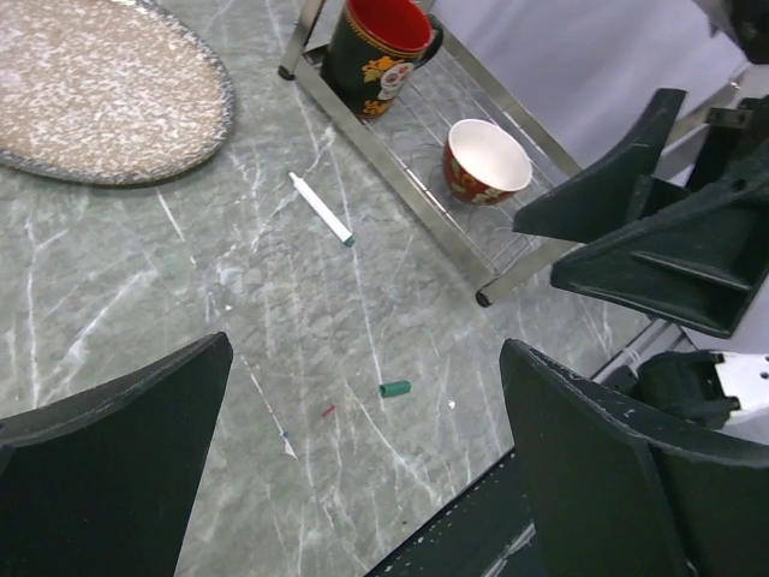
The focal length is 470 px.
**gripper has to go right for the slim white plastic pen at column 300, row 185? True or false?**
false

**Would the hand remain short of the slim white plastic pen at column 300, row 185 following a 10 inches forward move along its axis? True or false?**
true

